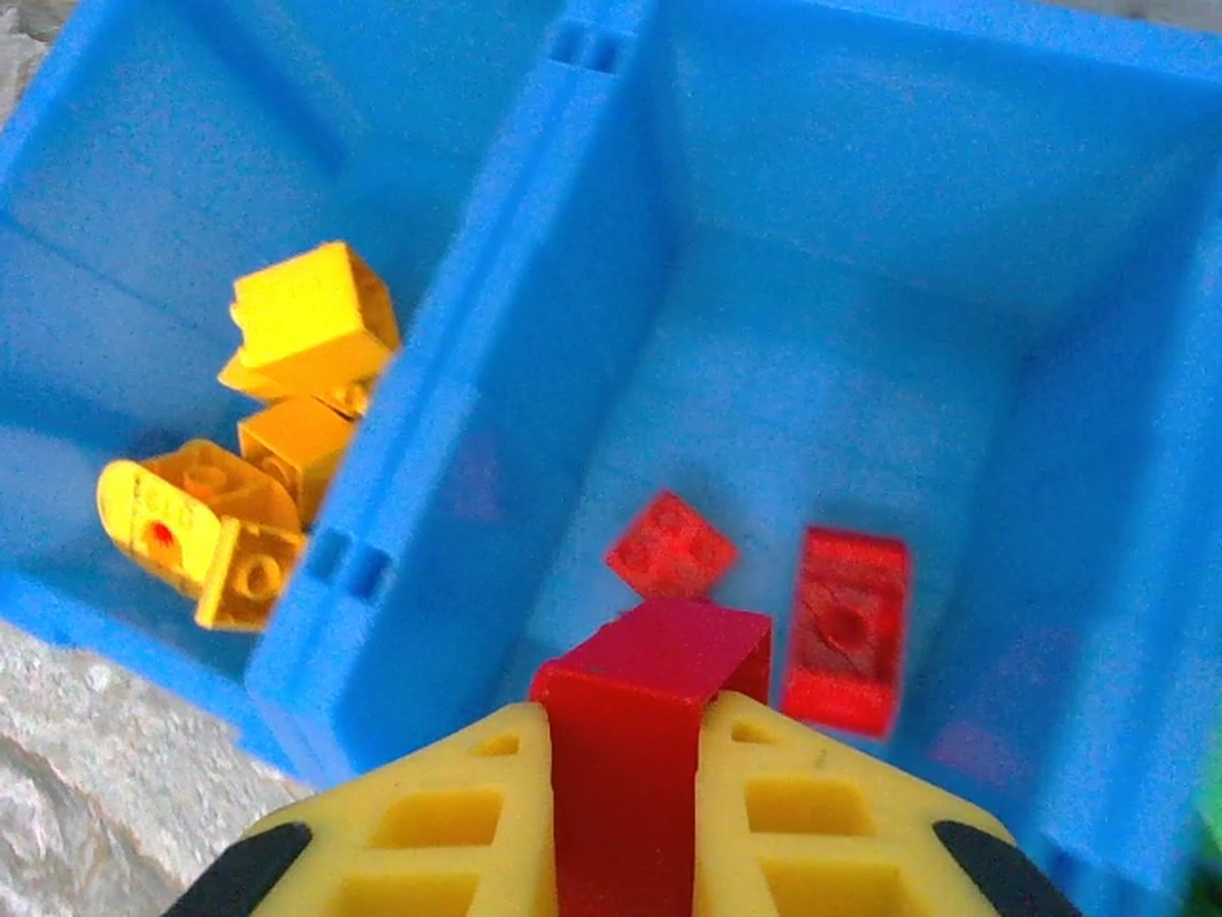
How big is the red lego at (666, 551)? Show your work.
Actual size ≈ 3.3 cm
Opposite edges: (632, 522), (709, 588)
Apparent size = √((709 − 632)² + (588 − 522)²) = 101 px
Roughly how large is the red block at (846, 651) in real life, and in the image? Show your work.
Actual size ≈ 5.8 cm
Opposite edges: (836, 727), (863, 536)
Apparent size = √((863 − 836)² + (727 − 536)²) = 193 px
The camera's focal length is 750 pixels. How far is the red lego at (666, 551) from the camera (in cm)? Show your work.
Distance from the camera = focal length × actual size ÷ apparent size = 750 × 3.3 ÷ 101 = 24.5 cm
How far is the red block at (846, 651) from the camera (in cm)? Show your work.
Distance from the camera = focal length × actual size ÷ apparent size = 750 × 5.8 ÷ 193 = 22.5 cm
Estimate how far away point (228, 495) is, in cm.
25.4
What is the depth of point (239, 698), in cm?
21.7
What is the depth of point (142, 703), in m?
0.281
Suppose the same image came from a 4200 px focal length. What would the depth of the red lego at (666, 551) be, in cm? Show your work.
Distance from the camera = focal length × actual size ÷ apparent size = 4200 × 3.3 ÷ 101 = 137.2 cm
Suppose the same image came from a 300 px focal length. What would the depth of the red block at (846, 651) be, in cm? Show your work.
Distance from the camera = focal length × actual size ÷ apparent size = 300 × 5.8 ÷ 193 = 9.0 cm
